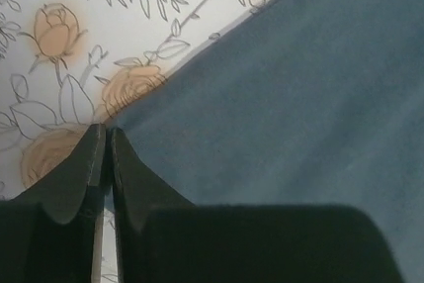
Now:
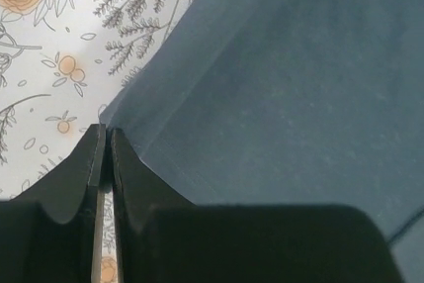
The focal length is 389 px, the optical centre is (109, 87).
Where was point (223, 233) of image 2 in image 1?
on the gripper
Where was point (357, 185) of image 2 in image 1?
out of view
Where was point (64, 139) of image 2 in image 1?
out of view
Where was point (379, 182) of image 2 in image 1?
out of view
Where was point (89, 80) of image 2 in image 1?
out of view
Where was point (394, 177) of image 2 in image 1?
out of view
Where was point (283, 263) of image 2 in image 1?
on the gripper
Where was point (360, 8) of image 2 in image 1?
out of view
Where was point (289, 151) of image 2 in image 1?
out of view
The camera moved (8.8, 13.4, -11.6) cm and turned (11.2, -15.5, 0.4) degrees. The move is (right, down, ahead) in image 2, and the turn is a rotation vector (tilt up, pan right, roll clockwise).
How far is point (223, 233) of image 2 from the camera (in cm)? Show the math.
Match in image 1: it moves with the camera, so can't triangulate
Estimated depth: about 3.2 cm
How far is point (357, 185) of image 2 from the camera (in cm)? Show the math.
Match in image 1: out of view, so can't triangulate
Estimated depth: about 23.2 cm
